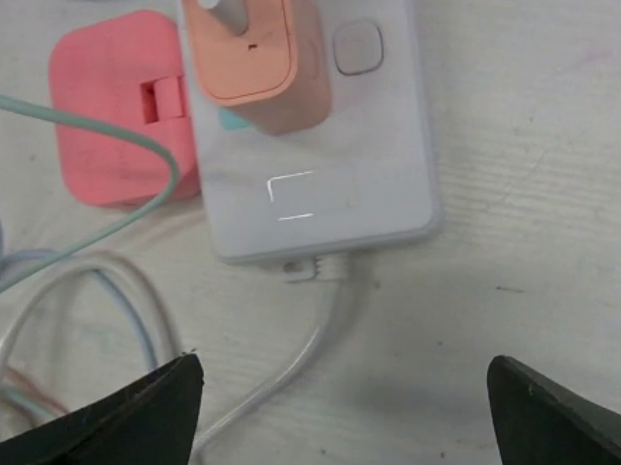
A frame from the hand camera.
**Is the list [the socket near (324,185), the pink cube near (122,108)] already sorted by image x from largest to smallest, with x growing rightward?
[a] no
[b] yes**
b

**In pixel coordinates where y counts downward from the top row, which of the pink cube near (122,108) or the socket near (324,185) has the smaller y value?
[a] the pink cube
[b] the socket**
a

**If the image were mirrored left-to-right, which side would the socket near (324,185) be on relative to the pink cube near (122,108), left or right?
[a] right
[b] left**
b

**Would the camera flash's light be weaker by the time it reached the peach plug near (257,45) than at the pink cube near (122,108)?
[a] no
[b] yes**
a

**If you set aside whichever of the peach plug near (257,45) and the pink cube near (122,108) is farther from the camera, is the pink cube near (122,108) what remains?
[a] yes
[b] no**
b

